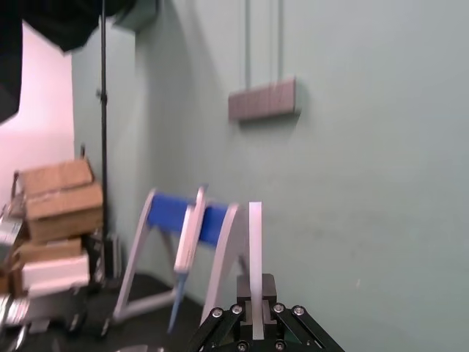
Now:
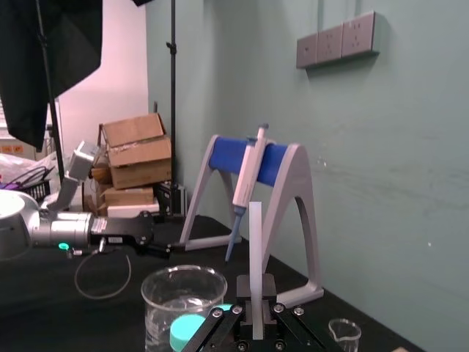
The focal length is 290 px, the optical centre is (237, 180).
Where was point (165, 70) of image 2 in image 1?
[94, 114]
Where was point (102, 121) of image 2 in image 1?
[19, 166]
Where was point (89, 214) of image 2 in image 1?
[6, 298]
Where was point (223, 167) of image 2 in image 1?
[162, 223]
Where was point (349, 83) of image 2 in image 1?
[278, 138]
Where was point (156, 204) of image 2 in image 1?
[85, 258]
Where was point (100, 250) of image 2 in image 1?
[18, 344]
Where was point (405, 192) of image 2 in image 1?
[333, 236]
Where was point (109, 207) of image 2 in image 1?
[25, 266]
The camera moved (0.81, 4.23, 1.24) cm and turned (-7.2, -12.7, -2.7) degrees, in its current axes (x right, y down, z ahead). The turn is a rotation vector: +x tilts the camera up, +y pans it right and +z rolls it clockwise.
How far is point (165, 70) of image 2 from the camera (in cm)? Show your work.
Same point in image 1: (94, 114)
Lens distortion: small
With the camera's turn undone = (94, 114) rotated by (7.2, 12.7, 2.7) degrees = (167, 76)
Shift in y = 76 − 70 = 6 px, too small to triangulate
Estimated depth ≈ 215.6 cm
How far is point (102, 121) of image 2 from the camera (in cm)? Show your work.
Same point in image 1: (19, 166)
Lens distortion: small
With the camera's turn undone = (19, 166) rotated by (7.2, 12.7, 2.7) degrees = (106, 125)
Shift in x = 106 − 102 = 4 px, too small to triangulate
Estimated depth ≈ 247.6 cm
